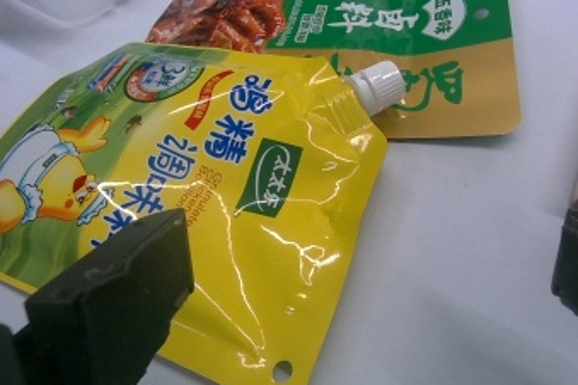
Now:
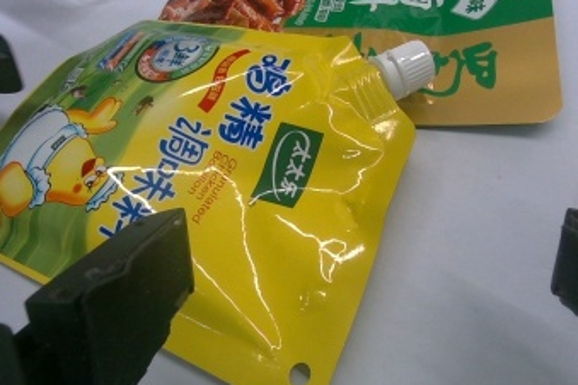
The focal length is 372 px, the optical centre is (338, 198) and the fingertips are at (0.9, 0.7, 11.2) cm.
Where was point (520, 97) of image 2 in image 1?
[484, 112]
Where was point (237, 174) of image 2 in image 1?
[222, 187]
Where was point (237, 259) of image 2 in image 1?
[223, 267]
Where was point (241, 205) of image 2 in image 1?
[226, 216]
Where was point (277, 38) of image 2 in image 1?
[258, 59]
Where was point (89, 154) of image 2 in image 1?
[80, 171]
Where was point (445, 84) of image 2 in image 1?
[417, 100]
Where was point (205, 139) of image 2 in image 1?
[191, 154]
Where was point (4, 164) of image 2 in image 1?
out of view
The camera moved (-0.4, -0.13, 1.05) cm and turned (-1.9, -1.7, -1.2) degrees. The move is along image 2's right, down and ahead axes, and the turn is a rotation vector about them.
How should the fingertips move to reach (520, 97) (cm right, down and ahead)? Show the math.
Same point in image 1: (484, 112)
Lens distortion: small
Corrected for the turn = (484, 112) rotated by (1.9, 1.7, 1.2) degrees = (500, 101)
Parallax in x = 500 - 520 = -20 px
Pixels from centre = 500 - 338 = 162 px
Depth = (focal length * move right - pixels from centre * move ahead) / parallax = (372 * (-0.4) - 162 * 1.05) / (-20) = (-148.8 - 170.1) / (-20) = -318.9 / (-20) = 15.9 cm
Right of the camera = (x - centre x) * depth / focal length = (520 - 338) * 15.9 / 372 = 7.8 cm
Down from the camera = (y - centre y) * depth / focal length = (97 - 198) * 15.9 / 372 = -4.3 cm
From the fingertips = (right, down, depth) - fingertips = (7.8, -4.3, 15.9) - (0.9, 0.7, 11.2) = (6.9, -5.0, 4.7) cm
Between the fingers? no
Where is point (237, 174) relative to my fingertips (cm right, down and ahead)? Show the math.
Same point in image 1: (222, 187)
Lens distortion: small
Corrected for the turn = (222, 187) rotated by (1.9, 1.7, 1.2) degrees = (234, 172)
Parallax in x = 234 - 237 = -3 px, too small to triangulate
Estimated depth: about 14.1 cm
Right of the camera = (x - centre x) * depth / focal length = (237 - 338) * 14.1 / 372 = -3.8 cm
Down from the camera = (y - centre y) * depth / focal length = (174 - 198) * 14.1 / 372 = -0.9 cm
From the fingertips = (right, down, depth) - fingertips = (-3.8, -0.9, 14.1) - (0.9, 0.7, 11.2) = (-4.7, -1.6, 2.9) cm
Between the fingers? no
